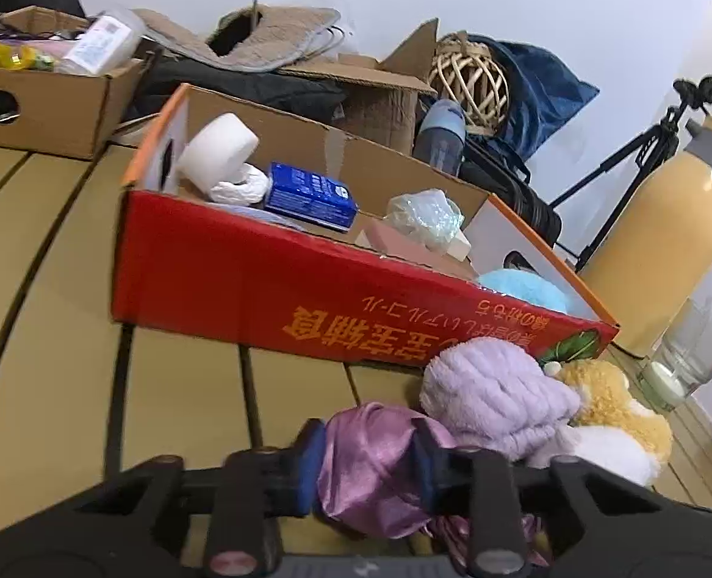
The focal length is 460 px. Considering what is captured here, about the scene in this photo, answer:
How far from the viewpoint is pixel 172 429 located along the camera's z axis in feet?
0.546

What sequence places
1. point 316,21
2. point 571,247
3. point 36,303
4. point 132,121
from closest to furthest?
point 36,303 < point 132,121 < point 316,21 < point 571,247

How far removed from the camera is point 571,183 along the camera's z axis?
123.2cm

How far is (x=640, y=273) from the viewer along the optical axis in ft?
1.486

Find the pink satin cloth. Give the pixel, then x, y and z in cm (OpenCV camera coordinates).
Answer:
(371,477), at (0.5, 6.0, 13.7)

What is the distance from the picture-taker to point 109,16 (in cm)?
28.4

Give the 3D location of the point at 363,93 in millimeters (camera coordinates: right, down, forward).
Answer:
(9, -263, 572)

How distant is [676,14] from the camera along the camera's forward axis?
3.111ft

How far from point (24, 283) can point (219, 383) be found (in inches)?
4.66

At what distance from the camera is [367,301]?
0.727 ft

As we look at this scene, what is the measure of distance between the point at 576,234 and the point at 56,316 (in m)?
1.461

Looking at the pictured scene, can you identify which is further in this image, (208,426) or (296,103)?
(296,103)

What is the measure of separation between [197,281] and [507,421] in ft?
0.519

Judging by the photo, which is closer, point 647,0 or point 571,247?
point 647,0

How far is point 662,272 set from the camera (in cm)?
43.7

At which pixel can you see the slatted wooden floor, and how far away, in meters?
(35, 339), 0.165 meters

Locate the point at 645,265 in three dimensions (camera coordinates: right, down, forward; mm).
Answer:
(332, -32, 449)

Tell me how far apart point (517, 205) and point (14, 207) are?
0.509 metres

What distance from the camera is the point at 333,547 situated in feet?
0.498
